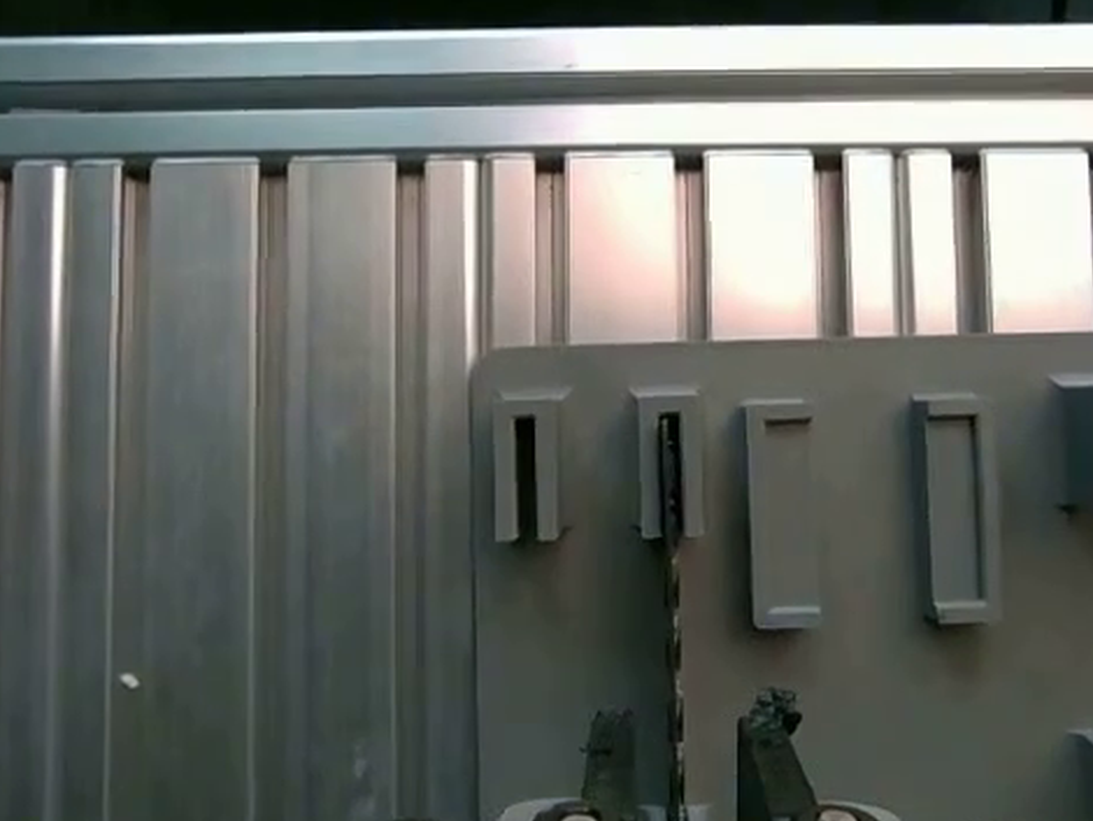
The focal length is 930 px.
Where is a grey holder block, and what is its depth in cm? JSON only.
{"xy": [954, 454], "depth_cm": 24.3}
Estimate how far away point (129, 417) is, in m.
0.258
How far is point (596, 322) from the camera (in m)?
0.259
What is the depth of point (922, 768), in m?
0.247
